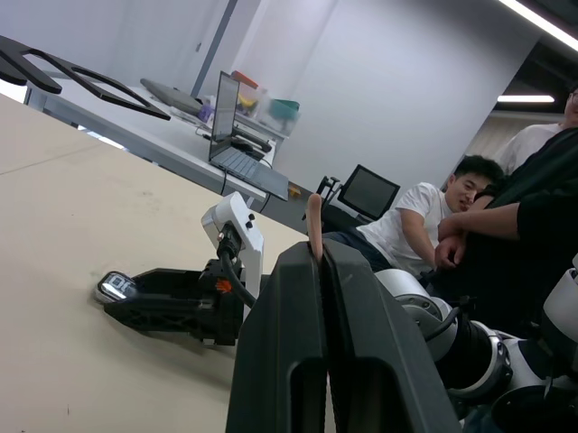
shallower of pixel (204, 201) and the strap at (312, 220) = The strap at (312, 220)
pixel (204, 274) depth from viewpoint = 27 centimetres
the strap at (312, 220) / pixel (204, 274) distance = 20 centimetres
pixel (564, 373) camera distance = 25 centimetres
